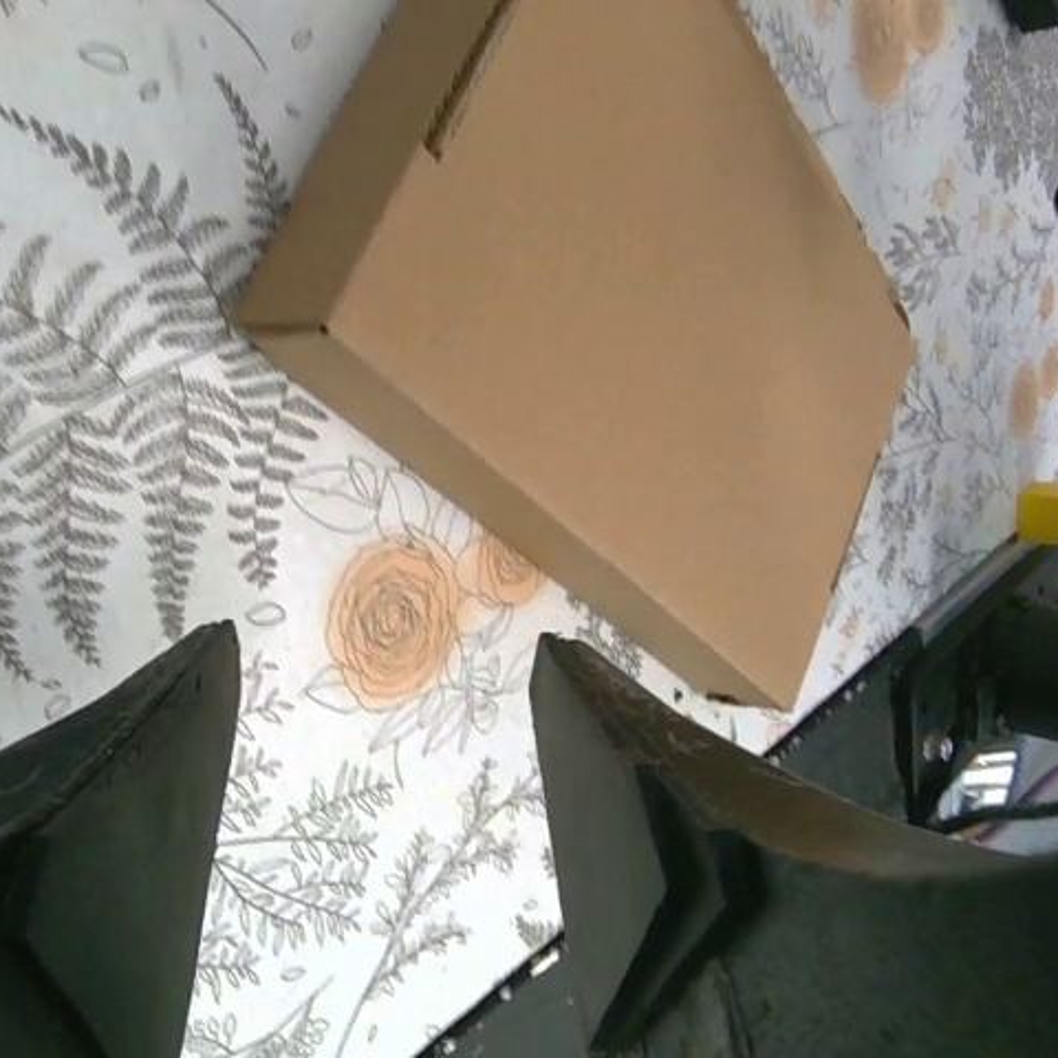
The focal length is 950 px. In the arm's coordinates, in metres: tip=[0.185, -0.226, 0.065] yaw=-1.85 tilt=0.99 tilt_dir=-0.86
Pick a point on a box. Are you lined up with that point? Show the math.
Box: pixel (569, 287)
Going straight down, the gripper lands at: (213, 610)
Error right in the image ≈ 0.067 m
Error up in the image ≈ 0.067 m
Image right, in the arm's axes = (cos(yaw), sin(yaw)) = (cos(-1.85), sin(-1.85)) = (-0.276, -0.961)
Image up, in the arm's axes = (-sin(yaw), cos(yaw)) = (0.961, -0.276)
Move = error right · image right + error up · image up = 0.067 · (-0.276, -0.961) + 0.067 · (0.961, -0.276) = (0.046, -0.083) m
New position = tip + move = (0.185, -0.226) + (0.046, -0.083) = (0.231, -0.309) m
Distance to move = √(0.046² + (-0.083)²) = 0.095 m
Lined up (within 0.02 m)? 0.095 ≥ 0.02, so no
